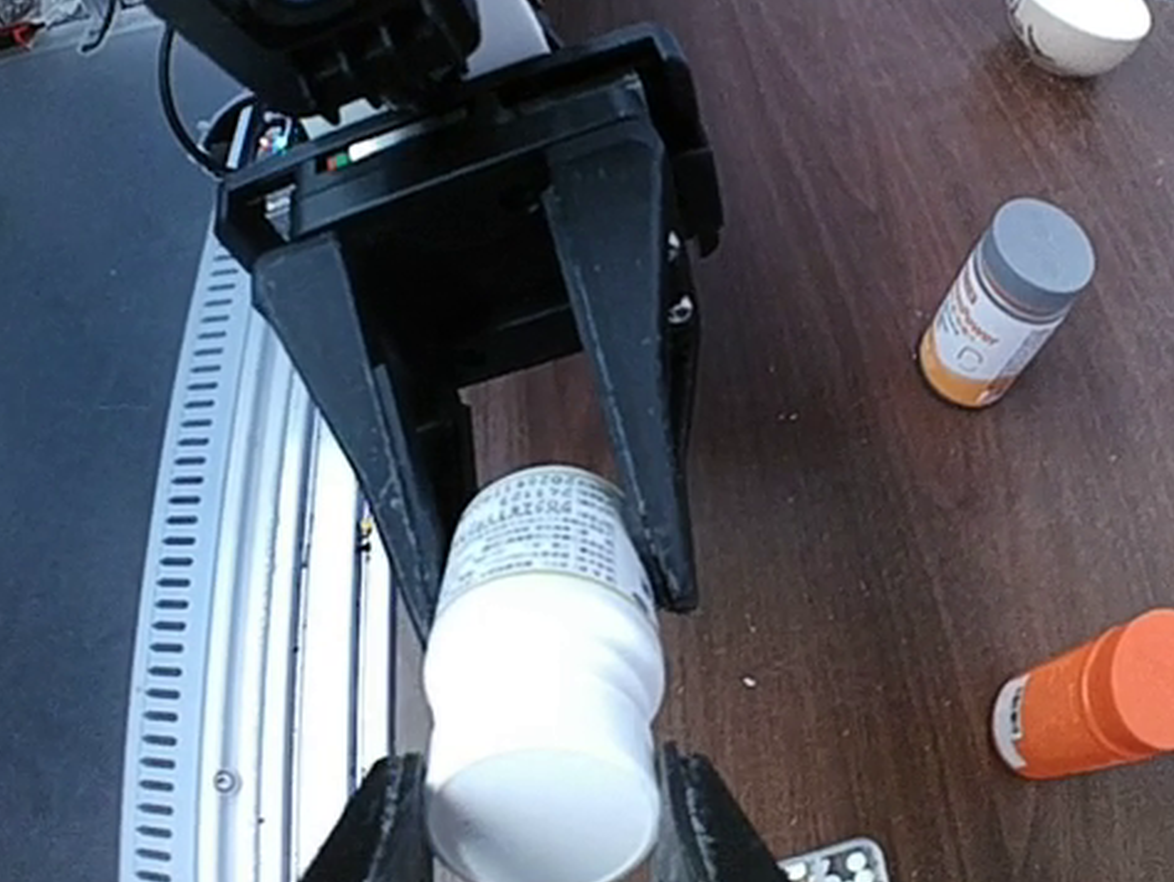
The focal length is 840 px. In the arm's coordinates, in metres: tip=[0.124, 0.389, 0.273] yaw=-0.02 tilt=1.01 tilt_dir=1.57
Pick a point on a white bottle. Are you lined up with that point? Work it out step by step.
White bottle: at (546, 657)
Where the gripper would land if it went straight down: (540, 793)
Gap right in the picture: about 0.002 m
Gap up in the picture: about 0.015 m
Picture right, in the arm's axes = (cos(yaw), sin(yaw)) = (cos(-0.02), sin(-0.02)) = (1.000, -0.020)
Picture up, in the arm's axes = (-sin(yaw), cos(yaw)) = (0.020, 1.000)
Move = gap right * picture right + gap up * picture up = 0.002 * (1.000, -0.020) + 0.015 * (0.020, 1.000) = (0.002, 0.015) m
New position = tip + move = (0.124, 0.389) + (0.002, 0.015) = (0.126, 0.404) m
Length of the move = sqrt(0.002^2 + 0.015^2) = 0.015 m
Lined up (within 0.02 m)? 0.015 < 0.02, so yes
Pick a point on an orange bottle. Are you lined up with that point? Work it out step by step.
Orange bottle: at (1128, 697)
Where the gripper would land if it went straight down: (540, 793)
Gap right in the picture: about 0.195 m
Gap up in the picture: about 0.014 m
Picture right, in the arm's axes = (cos(yaw), sin(yaw)) = (cos(-0.02), sin(-0.02)) = (1.000, -0.020)
Picture up, in the arm's axes = (-sin(yaw), cos(yaw)) = (0.020, 1.000)
Move = gap right * picture right + gap up * picture up = 0.195 * (1.000, -0.020) + 0.014 * (0.020, 1.000) = (0.195, 0.010) m
New position = tip + move = (0.124, 0.389) + (0.195, 0.010) = (0.319, 0.399) m
Length of the move = sqrt(0.195^2 + 0.010^2) = 0.195 m
Lined up (within 0.02 m)? 0.195 >= 0.02, so no
